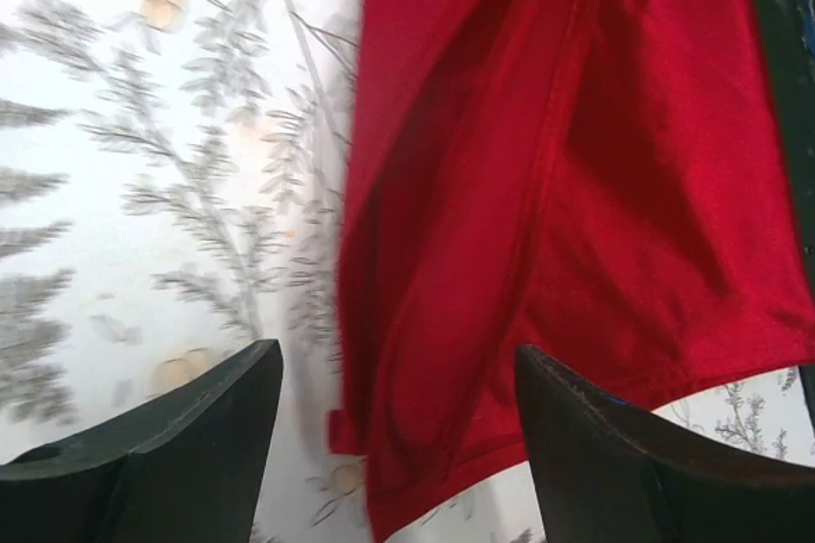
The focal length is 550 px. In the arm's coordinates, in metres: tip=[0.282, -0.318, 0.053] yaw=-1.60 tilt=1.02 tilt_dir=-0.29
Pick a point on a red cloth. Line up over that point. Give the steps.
Red cloth: at (569, 184)
Spot straight below the gripper: (373, 354)
Gap right in the image ≈ 0.082 m
Gap up in the image ≈ 0.063 m
Image right, in the arm's axes = (cos(yaw), sin(yaw)) = (cos(-1.60), sin(-1.60)) = (-0.029, -1.000)
Image up, in the arm's axes = (-sin(yaw), cos(yaw)) = (1.000, -0.029)
Move = gap right × image right + gap up × image up = 0.082 × (-0.029, -1.000) + 0.063 × (1.000, -0.029) = (0.061, -0.084) m
Target = tip + move = (0.282, -0.318) + (0.061, -0.084) = (0.343, -0.402) m
Length of the move = √(0.061² + (-0.084)²) = 0.104 m
Lined up to begin with (within 0.02 m)? 0.104 ≥ 0.02, so no
